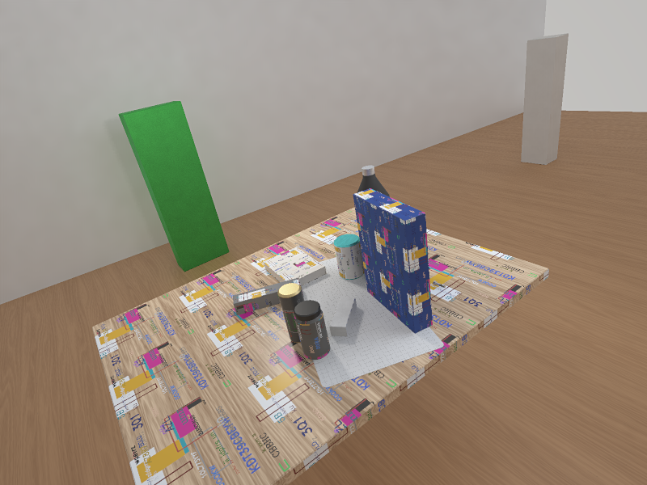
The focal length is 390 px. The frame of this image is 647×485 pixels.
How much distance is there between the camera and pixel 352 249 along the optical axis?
1050mm

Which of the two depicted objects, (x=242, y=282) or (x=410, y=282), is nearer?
(x=410, y=282)

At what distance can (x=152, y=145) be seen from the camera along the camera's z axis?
7.598 ft

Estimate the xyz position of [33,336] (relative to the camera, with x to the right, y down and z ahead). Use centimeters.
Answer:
(-166.6, 54.1, 226.2)

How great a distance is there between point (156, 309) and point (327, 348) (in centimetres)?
57.5

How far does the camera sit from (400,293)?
0.857m

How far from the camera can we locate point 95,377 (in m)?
1.846

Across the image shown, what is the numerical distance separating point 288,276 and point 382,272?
31.6 centimetres

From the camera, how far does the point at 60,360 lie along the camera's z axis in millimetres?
2011

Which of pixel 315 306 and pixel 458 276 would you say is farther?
pixel 458 276

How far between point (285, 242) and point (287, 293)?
55.6cm

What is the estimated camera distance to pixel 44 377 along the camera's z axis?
6.274 feet

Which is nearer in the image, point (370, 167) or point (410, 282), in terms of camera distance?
point (410, 282)

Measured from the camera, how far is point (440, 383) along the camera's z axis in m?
1.471

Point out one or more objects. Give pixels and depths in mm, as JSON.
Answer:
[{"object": "jar", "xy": [311, 330], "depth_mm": 799}, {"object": "box", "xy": [395, 256], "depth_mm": 819}, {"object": "can", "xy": [348, 256], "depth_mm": 1058}]

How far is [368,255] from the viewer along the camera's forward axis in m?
0.947

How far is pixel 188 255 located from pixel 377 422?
175.0 cm

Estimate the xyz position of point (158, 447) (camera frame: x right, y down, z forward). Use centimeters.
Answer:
(-29.9, 37.3, 71.6)
